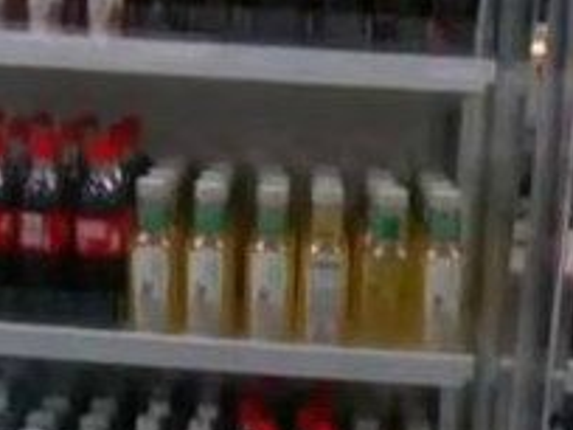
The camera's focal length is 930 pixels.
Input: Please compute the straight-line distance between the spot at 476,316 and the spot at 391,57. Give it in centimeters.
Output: Taking depth into account, the spot at 476,316 and the spot at 391,57 are 32.8 centimeters apart.
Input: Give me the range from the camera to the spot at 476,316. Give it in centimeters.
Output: The distance from the camera to the spot at 476,316 is 113.6 centimeters.
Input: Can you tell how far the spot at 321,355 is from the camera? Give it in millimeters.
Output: The spot at 321,355 is at a depth of 1130 millimeters.
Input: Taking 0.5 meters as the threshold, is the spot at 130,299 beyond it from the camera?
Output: yep
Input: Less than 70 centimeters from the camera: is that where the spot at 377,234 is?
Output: nope
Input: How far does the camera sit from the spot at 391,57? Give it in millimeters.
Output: The camera is separated from the spot at 391,57 by 1105 millimeters.
